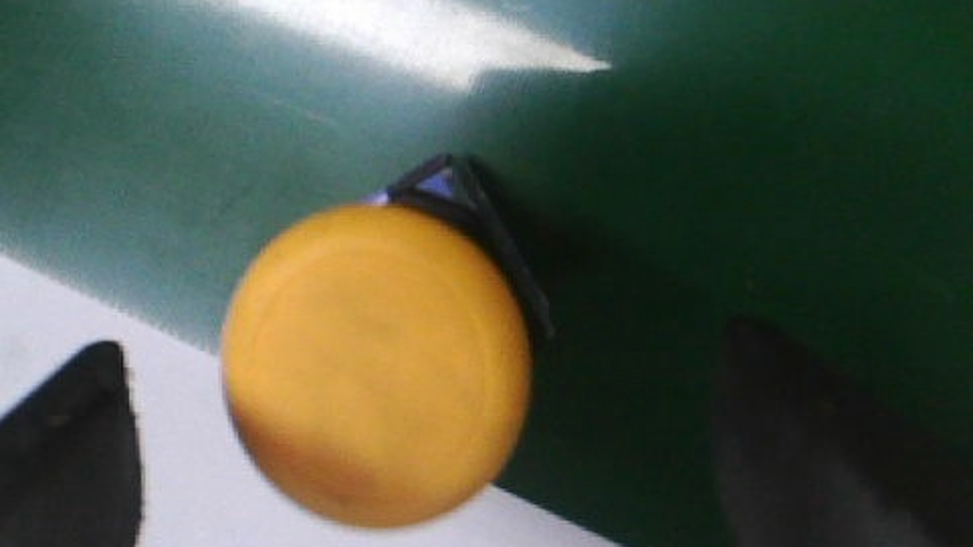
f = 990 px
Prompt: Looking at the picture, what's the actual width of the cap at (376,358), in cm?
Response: 3.5

